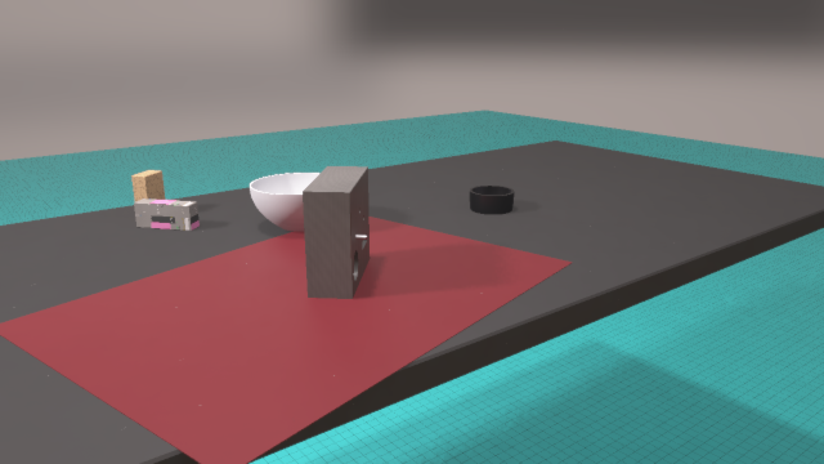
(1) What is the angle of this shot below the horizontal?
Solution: About 17°
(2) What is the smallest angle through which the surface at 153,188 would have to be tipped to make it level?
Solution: About 90°
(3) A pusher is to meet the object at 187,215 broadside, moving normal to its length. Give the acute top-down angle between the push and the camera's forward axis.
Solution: About 12°
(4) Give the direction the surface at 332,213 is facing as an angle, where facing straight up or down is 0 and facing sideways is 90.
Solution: About 90°
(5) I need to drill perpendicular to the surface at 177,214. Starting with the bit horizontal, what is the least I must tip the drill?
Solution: About 0°
